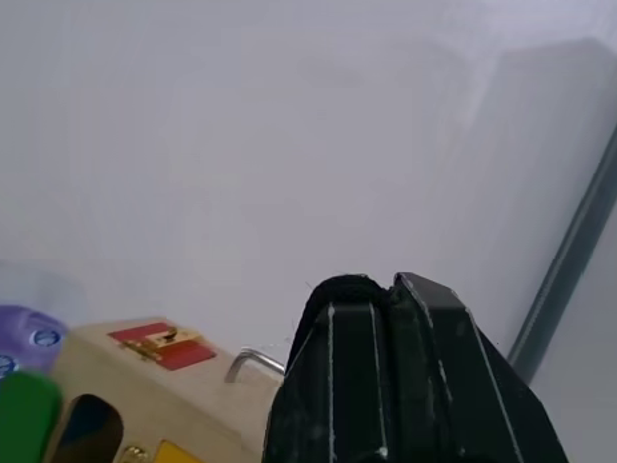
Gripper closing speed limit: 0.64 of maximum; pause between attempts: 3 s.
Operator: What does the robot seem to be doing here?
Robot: It seems to be working with a wooden box that has latches and other metal fittings on it.
Operator: Camera-to-point [135, 351] range? Reply in plain English.
Robot: Roughly 35.6 centimeters from the viewpoint.
Operator: what's the real distance the wooden box seen at [145, 450] to point [144, 367]
Reply in plain English.
Robot: About 5.0 centimeters, straight-line.
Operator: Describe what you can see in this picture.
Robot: A black gripper is in front of a light wooden box with a red patch and a brass latch, with a purple object at the left and a plain pale wall behind.
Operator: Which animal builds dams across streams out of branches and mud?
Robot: The beaver
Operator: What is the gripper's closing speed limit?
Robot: 0.64 of maximum
Operator: Please verify whether the lens is less than 20 centimeters from point [347, 303]. Return a boolean.
Robot: True
